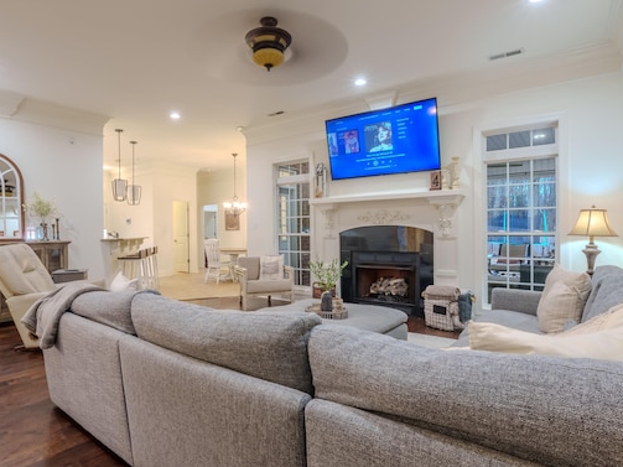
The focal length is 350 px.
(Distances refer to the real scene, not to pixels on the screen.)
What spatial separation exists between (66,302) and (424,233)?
3.91 m

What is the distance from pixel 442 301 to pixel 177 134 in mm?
4944

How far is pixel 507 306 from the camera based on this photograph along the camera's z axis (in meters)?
3.09

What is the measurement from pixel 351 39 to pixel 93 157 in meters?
4.12

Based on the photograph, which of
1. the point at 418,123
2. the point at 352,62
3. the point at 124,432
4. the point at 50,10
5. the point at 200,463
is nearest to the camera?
the point at 200,463

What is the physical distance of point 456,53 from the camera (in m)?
3.62

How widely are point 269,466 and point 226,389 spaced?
255mm

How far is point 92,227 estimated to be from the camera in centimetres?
505

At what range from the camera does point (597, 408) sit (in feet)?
2.15

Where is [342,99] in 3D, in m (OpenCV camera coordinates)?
(0.39, -1.79, 4.79)

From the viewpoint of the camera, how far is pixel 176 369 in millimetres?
1282

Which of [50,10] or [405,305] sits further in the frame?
[405,305]

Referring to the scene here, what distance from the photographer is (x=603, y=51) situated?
3.63m

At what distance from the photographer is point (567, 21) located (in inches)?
125

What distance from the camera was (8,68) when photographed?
11.3 ft

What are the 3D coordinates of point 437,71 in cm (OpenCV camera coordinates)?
(136, -177, 401)

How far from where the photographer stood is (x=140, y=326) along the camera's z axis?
1505 mm

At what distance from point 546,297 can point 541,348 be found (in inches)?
70.4

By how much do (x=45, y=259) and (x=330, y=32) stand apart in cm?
433

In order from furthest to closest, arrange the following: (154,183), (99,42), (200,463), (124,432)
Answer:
1. (154,183)
2. (99,42)
3. (124,432)
4. (200,463)

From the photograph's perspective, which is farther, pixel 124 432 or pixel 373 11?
pixel 373 11

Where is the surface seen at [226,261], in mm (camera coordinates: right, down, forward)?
(-2137, 704, 8604)

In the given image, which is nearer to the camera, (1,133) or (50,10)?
(50,10)
